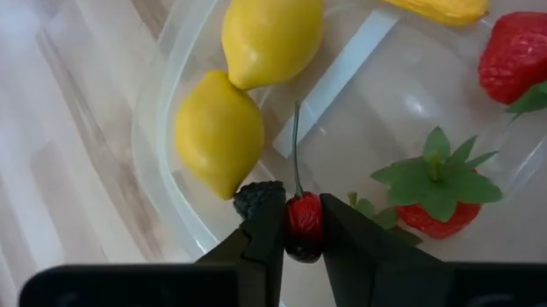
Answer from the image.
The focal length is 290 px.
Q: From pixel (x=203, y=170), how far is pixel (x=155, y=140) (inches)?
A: 3.5
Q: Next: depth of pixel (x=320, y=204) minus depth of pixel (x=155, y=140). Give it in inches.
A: -4.3
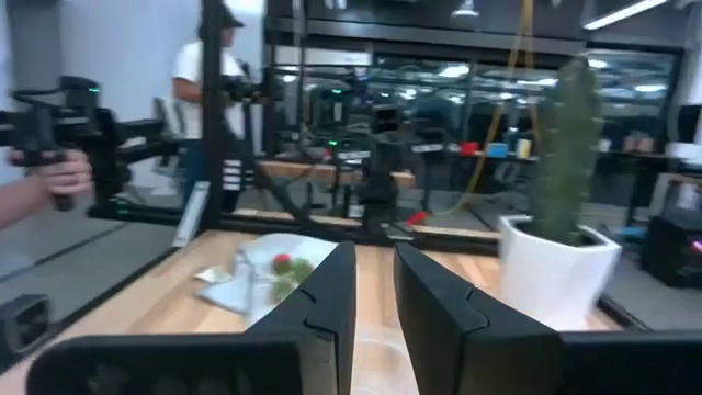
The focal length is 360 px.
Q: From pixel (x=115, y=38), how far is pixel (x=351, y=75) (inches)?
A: 90.7
